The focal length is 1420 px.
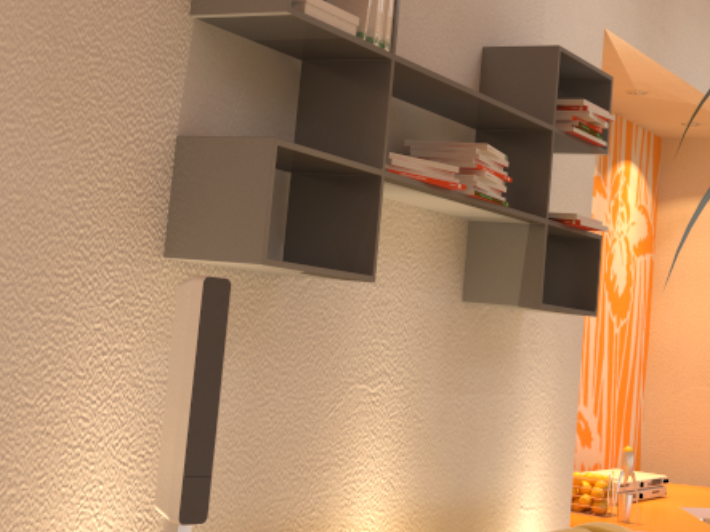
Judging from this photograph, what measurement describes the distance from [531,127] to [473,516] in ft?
4.02

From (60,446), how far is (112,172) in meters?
0.55

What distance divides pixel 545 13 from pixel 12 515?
282cm

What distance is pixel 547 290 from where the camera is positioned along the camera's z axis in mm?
4719

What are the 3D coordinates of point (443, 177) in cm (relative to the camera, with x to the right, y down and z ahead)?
(22, -22, 357)

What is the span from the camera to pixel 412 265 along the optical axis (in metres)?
4.04

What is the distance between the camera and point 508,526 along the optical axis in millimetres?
4744

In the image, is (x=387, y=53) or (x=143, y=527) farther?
(x=387, y=53)

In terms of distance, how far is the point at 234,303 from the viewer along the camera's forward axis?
3276 millimetres

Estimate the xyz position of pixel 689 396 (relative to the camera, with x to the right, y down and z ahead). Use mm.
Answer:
(1786, 689, 7736)

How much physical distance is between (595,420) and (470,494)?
284cm

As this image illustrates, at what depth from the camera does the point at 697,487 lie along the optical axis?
7.40m

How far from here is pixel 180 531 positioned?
8.60ft

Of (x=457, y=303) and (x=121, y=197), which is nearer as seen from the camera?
(x=121, y=197)

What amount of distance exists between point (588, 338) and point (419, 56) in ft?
10.9

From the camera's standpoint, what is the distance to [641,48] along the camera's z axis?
5.70m

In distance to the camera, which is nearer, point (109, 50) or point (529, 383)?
point (109, 50)

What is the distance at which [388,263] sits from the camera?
3.92 m

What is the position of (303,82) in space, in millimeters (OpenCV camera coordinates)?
(-126, -449, 3455)

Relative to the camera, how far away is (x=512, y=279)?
14.0 feet

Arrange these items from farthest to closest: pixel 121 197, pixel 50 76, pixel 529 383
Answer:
1. pixel 529 383
2. pixel 121 197
3. pixel 50 76

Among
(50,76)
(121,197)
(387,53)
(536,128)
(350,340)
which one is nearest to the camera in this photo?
(50,76)

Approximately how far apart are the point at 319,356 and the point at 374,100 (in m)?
0.69
